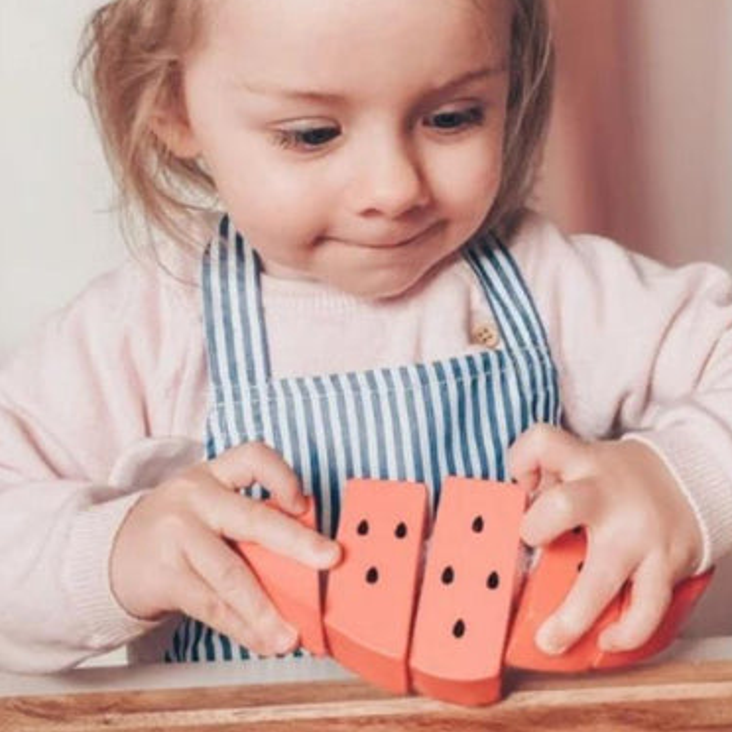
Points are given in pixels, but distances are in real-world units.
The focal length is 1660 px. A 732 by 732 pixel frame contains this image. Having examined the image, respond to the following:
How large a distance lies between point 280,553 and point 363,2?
22 centimetres

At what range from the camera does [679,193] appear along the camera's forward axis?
244 centimetres

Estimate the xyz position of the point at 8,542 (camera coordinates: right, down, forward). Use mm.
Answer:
(-157, 78, 740)

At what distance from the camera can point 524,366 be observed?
822 mm

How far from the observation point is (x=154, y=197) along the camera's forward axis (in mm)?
833

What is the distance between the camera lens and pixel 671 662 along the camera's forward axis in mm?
681

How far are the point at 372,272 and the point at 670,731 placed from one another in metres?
0.26

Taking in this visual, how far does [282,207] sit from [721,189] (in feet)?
6.00

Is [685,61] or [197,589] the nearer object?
[197,589]

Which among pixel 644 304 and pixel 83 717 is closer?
pixel 83 717

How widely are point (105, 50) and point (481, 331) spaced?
8.9 inches

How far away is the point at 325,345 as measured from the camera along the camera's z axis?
82cm

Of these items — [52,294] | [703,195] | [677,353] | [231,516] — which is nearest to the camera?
[231,516]

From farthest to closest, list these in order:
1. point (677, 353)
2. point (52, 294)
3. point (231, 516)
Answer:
point (52, 294), point (677, 353), point (231, 516)

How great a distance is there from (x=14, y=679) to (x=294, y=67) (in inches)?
11.3

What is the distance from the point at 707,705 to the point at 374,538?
0.15 metres

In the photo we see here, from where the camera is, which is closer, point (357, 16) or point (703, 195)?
point (357, 16)

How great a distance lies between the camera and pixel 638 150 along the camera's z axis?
2328 mm

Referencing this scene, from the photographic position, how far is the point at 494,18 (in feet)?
2.33

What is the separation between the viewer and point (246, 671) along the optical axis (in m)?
0.71

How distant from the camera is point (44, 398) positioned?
808mm

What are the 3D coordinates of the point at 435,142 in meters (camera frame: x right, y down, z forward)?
(0.03, -0.10, 0.71)

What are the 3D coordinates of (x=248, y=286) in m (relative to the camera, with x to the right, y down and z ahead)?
(-0.06, -0.04, 0.82)
